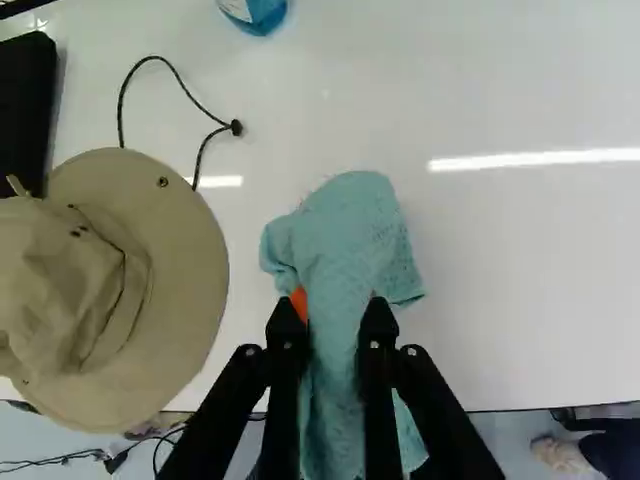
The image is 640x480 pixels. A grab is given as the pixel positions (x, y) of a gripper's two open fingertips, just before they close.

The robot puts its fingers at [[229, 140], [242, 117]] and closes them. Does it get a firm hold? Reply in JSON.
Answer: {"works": true}

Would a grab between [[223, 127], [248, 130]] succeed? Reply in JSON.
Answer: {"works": false, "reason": "finger_hits_object"}

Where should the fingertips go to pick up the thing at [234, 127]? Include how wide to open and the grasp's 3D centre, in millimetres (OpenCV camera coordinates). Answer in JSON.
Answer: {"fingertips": [[198, 125], [257, 129]], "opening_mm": 76, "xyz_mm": [-120, -144, 286]}

